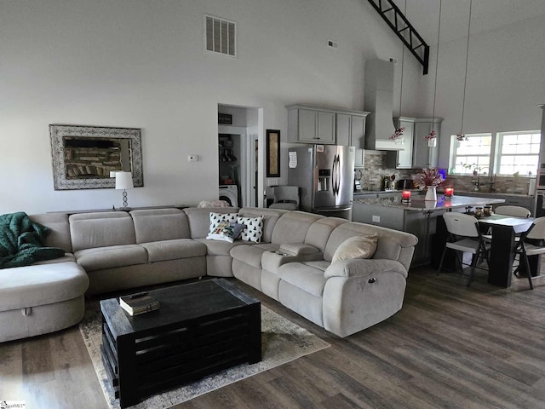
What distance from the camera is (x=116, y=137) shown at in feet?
17.3

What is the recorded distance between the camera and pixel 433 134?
6535 mm

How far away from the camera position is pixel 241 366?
8.75ft

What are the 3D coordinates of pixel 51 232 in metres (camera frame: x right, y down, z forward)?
(-2.51, 0.31, 4.20)

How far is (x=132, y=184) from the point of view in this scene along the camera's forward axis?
4953mm

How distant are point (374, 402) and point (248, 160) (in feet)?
18.5

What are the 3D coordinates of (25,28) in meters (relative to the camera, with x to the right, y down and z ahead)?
(-3.04, -2.16, 4.55)

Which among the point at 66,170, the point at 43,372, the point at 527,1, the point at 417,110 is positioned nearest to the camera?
the point at 43,372

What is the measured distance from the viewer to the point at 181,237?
194 inches

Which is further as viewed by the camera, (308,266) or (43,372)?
(308,266)

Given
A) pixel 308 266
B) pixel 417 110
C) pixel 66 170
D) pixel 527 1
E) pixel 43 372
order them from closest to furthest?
pixel 43 372, pixel 308 266, pixel 66 170, pixel 527 1, pixel 417 110

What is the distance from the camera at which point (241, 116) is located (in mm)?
7199

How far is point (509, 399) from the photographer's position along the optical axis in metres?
2.30

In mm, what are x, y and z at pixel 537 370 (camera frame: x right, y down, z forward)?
(1880, 1174, 2625)

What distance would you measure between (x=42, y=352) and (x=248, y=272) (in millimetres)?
2067

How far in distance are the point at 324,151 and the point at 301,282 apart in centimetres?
367

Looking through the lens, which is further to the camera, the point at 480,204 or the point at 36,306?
the point at 480,204

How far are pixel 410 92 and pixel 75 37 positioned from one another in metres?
7.05

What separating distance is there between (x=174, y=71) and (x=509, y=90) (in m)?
6.37

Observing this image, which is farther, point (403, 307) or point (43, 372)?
point (403, 307)

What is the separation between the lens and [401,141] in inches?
319

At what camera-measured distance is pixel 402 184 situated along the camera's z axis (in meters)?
8.70

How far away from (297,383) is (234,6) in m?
5.75
